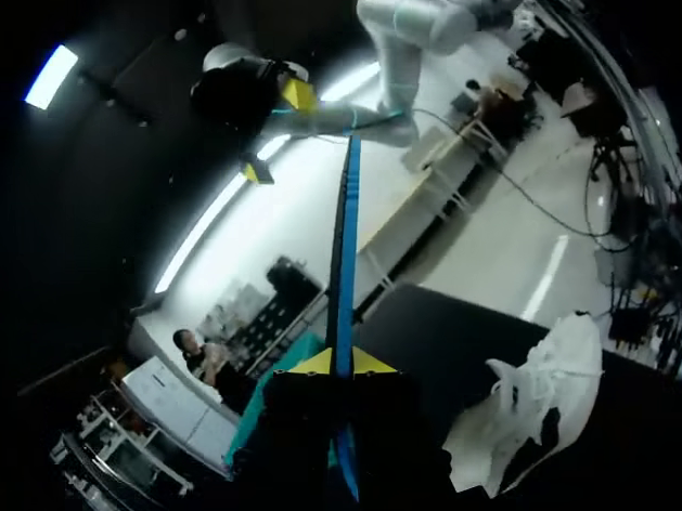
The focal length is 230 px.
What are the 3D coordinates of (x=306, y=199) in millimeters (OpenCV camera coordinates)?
(-471, -760, 3030)

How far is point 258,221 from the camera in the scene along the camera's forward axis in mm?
2993

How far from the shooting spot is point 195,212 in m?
2.59

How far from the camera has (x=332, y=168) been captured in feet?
10.01

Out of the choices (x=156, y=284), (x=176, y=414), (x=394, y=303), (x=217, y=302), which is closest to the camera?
(x=394, y=303)

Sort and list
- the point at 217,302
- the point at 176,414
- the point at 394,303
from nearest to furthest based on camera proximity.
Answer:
the point at 394,303
the point at 176,414
the point at 217,302

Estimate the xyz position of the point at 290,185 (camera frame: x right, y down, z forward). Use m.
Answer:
(-0.703, -0.968, 3.013)

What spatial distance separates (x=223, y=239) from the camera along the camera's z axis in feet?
9.75

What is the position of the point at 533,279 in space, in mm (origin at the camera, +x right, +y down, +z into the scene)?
(1228, 144, 1070)

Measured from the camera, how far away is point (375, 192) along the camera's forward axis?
3.10 m

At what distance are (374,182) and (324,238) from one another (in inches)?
41.88

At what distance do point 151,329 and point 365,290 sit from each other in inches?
132.27

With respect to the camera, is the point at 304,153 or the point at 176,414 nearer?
the point at 176,414

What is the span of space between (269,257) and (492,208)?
9.459 ft

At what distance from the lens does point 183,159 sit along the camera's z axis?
7.522ft

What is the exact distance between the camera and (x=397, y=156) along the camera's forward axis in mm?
3118

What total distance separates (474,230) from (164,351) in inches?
172.45

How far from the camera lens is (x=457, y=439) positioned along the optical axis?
5.38 inches

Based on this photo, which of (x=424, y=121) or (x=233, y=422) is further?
(x=424, y=121)

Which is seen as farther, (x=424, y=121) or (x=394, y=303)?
(x=424, y=121)

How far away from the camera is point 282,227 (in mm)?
3013

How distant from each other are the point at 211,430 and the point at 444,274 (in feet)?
11.52

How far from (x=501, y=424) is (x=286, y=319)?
2821mm
